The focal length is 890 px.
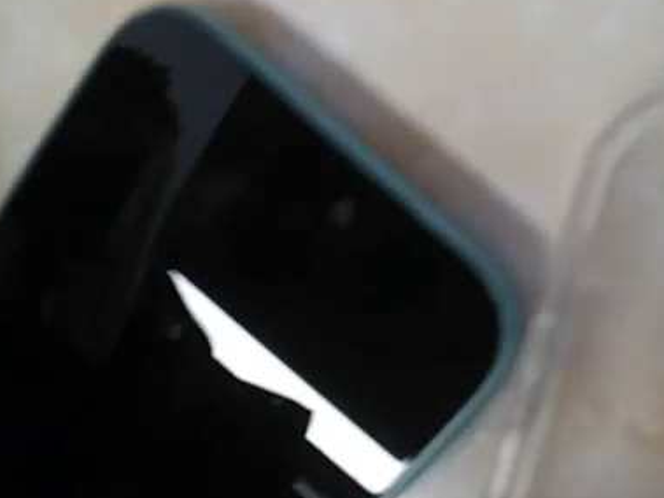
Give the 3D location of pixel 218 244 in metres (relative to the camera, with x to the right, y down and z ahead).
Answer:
(-0.015, -0.001, 0.116)

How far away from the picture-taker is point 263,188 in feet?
0.374

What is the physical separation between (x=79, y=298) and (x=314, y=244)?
1.45 inches

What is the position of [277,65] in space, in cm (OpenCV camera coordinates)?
(-0.8, -2.6, 12.4)

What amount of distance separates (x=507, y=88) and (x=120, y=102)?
0.053 metres

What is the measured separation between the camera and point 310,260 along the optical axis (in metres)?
0.112

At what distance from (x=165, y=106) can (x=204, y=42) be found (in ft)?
0.033

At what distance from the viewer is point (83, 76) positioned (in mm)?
125

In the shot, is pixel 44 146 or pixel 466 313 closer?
pixel 466 313

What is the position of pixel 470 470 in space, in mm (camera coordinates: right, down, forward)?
(18, 29, 115)

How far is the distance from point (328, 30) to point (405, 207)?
30 mm

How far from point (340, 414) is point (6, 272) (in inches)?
2.21

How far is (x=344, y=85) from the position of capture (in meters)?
0.120

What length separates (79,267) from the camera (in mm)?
125

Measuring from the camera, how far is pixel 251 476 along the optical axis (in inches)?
4.57

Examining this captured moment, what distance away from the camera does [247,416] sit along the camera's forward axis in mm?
116

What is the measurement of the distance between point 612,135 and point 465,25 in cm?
2.4

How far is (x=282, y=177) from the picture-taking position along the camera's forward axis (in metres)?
0.113

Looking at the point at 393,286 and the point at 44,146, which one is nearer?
the point at 393,286

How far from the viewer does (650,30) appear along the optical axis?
10.6 cm
